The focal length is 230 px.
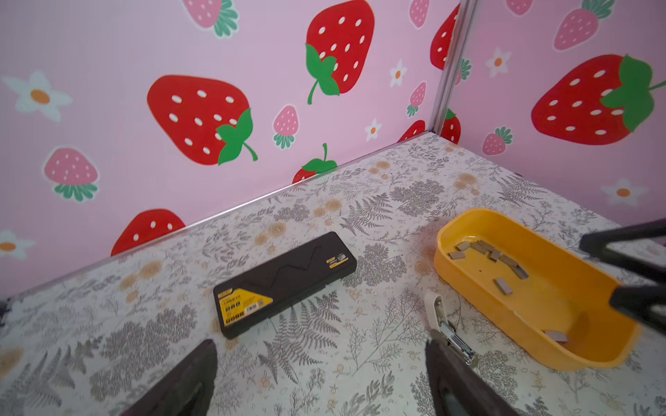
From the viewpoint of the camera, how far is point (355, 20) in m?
0.515

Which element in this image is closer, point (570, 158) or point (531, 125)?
point (570, 158)

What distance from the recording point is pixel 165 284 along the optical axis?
1.466 feet

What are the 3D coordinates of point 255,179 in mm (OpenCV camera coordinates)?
(-175, -92, 601)

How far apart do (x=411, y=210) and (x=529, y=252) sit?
8.68 inches

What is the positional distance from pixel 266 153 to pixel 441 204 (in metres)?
0.440

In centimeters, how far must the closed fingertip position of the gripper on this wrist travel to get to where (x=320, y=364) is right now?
29.0

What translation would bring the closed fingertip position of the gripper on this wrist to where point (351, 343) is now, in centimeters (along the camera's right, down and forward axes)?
(4.4, 13.0, 26.5)

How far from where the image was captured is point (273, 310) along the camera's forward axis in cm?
38.3

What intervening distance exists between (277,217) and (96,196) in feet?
1.135

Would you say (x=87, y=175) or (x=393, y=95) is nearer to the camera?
(x=87, y=175)

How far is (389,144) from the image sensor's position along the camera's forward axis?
783 millimetres

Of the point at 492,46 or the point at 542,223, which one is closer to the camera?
the point at 542,223

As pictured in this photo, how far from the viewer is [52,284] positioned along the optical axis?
0.467m

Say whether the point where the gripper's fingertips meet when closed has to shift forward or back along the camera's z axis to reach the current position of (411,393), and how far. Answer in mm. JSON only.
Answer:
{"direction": "forward", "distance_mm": 218}

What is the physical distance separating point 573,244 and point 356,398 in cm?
50.6

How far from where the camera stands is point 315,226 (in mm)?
528

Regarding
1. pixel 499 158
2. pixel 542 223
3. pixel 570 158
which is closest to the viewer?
pixel 542 223

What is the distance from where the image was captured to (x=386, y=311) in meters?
0.389

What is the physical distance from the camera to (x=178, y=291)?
43.6cm

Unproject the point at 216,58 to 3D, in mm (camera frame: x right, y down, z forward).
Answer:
(-197, -274, 427)

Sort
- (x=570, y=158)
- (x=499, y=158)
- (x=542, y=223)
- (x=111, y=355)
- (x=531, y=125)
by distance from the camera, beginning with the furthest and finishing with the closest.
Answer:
(x=499, y=158) > (x=531, y=125) > (x=570, y=158) > (x=542, y=223) > (x=111, y=355)

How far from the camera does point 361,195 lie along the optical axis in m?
0.591

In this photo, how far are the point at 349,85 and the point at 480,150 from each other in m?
0.474

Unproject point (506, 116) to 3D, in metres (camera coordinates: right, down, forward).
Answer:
(0.511, -0.263, 0.646)

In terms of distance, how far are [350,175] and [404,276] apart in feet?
1.038

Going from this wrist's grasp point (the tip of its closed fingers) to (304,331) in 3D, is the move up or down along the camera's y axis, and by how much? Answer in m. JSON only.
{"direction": "down", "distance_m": 0.121}
